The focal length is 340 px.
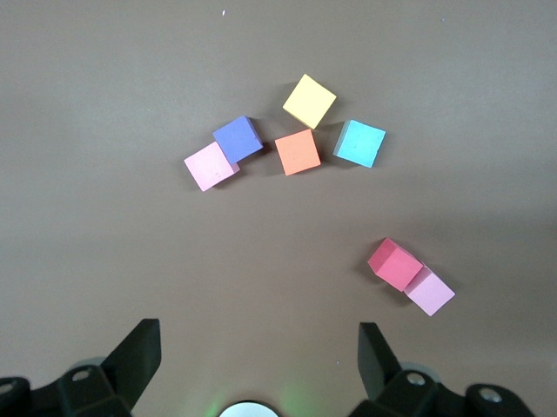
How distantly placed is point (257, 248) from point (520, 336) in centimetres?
55.3

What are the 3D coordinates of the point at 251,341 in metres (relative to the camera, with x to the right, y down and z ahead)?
(-0.060, 0.264, 0.685)

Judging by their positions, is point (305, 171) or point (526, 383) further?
point (526, 383)

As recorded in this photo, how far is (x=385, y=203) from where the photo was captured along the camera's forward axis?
61.8cm

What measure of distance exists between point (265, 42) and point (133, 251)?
1.488ft

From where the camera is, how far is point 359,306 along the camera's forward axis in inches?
26.07

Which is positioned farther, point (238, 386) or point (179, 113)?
point (238, 386)

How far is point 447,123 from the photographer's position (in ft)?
1.918

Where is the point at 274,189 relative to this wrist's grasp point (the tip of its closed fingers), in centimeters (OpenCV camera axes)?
(-0.2, -10.3, 45.3)

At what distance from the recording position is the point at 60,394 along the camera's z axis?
97 mm

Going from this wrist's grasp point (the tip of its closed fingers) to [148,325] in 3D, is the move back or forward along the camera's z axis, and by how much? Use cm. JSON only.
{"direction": "back", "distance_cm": 2.1}

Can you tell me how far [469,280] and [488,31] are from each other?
0.440 metres

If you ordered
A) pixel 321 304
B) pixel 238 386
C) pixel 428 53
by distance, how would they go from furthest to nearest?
1. pixel 238 386
2. pixel 321 304
3. pixel 428 53

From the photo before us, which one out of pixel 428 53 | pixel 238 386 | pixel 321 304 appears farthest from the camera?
pixel 238 386

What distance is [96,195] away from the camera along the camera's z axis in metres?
0.628

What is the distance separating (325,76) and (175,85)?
0.849ft

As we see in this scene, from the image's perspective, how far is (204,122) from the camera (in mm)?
595

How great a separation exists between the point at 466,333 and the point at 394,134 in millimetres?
423

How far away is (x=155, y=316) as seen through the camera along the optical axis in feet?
2.226

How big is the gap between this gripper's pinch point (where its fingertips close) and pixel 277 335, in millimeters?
549

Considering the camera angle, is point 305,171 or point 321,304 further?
point 321,304

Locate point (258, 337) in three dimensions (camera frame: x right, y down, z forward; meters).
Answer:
(-0.045, 0.255, 0.682)

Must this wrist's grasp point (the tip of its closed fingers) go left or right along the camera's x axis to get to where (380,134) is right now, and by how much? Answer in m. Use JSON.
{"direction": "right", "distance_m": 0.168}

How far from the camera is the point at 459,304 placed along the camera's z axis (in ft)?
2.148

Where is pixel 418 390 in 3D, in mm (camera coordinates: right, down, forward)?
(41, 53, 99)

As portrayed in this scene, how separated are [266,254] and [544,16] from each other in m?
0.613

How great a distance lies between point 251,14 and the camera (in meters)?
0.555
